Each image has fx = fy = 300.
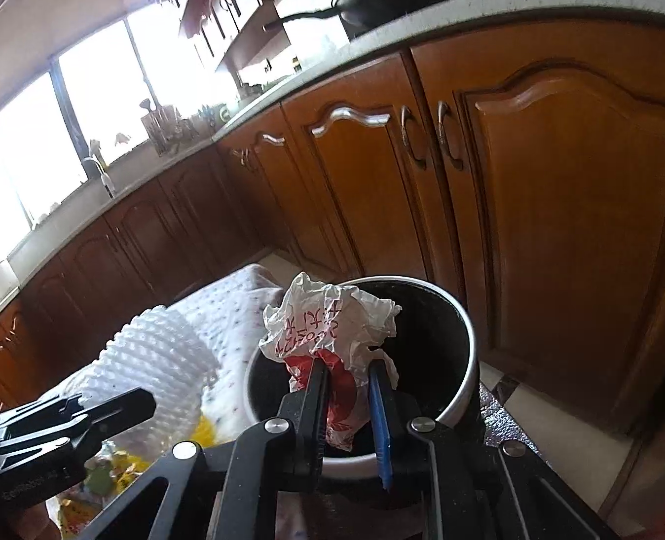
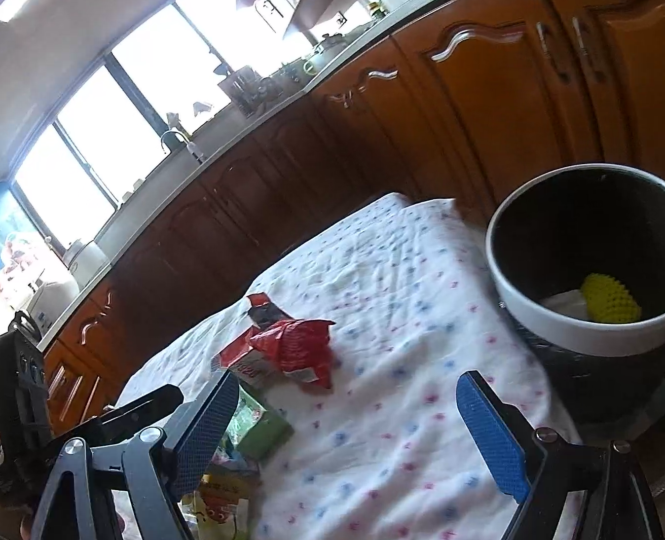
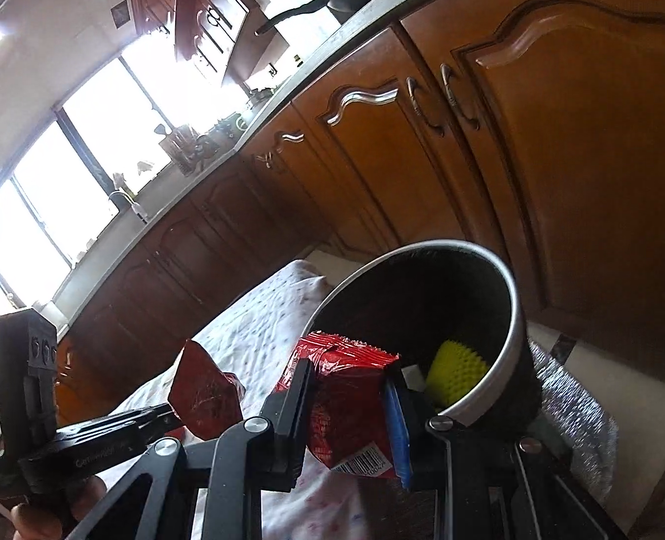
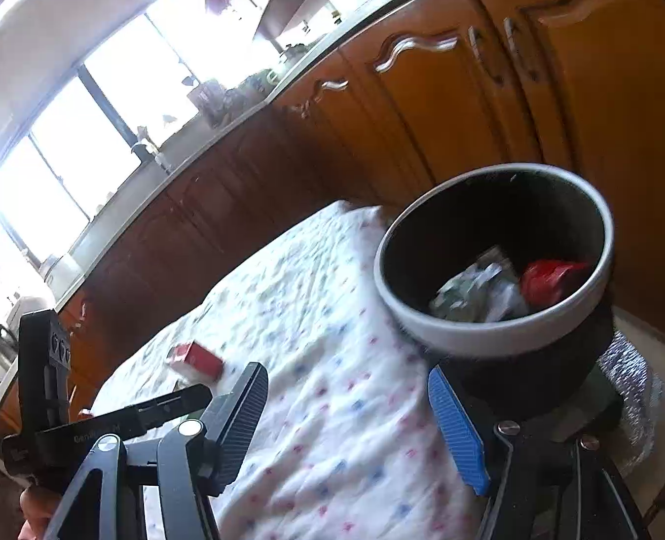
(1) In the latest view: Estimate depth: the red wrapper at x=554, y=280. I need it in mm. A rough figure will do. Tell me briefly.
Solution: Roughly 223 millimetres from the viewpoint.
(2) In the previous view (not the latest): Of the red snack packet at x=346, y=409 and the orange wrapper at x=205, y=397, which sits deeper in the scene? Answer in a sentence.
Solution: The orange wrapper lies farther out.
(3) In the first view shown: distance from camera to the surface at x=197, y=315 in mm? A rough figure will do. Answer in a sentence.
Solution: The surface at x=197, y=315 sits about 457 millimetres away.
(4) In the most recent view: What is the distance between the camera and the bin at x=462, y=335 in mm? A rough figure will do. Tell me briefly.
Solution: About 164 millimetres.
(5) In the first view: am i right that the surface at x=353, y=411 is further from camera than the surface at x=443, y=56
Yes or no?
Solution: no
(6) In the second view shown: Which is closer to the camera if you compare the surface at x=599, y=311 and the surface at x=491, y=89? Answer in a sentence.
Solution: The surface at x=599, y=311 sits closer.
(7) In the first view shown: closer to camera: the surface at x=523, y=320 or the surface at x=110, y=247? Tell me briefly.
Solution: Closer: the surface at x=523, y=320
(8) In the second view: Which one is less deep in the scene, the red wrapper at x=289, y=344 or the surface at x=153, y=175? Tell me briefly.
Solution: Going with the red wrapper at x=289, y=344.
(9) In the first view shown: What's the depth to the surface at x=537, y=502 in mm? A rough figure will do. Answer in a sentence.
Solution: Its depth is about 43 millimetres.
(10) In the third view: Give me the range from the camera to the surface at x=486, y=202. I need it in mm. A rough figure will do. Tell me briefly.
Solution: About 490 millimetres from the camera.
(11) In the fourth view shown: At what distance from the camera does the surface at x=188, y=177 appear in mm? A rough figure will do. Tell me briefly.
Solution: Roughly 1434 millimetres from the viewpoint.
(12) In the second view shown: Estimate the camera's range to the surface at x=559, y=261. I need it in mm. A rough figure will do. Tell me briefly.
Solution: Depth: 261 millimetres.
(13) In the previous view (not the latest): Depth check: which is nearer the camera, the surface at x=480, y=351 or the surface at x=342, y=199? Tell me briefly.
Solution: Looks like the surface at x=480, y=351.
